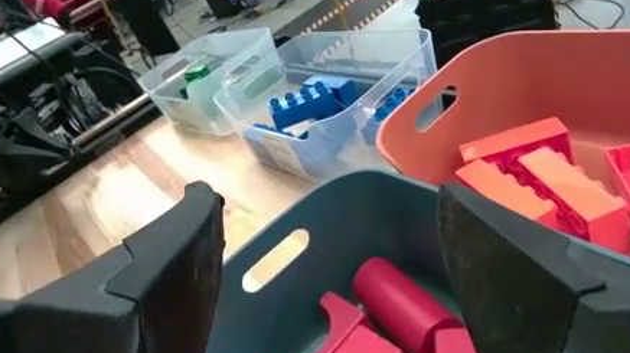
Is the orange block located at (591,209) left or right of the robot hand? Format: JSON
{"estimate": "right"}
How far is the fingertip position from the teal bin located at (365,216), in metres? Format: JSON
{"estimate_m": 0.172}
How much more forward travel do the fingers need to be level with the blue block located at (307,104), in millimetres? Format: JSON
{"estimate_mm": 343}
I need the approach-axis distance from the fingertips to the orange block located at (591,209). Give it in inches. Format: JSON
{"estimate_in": 4.3}
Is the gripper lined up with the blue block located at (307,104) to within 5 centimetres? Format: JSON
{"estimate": false}
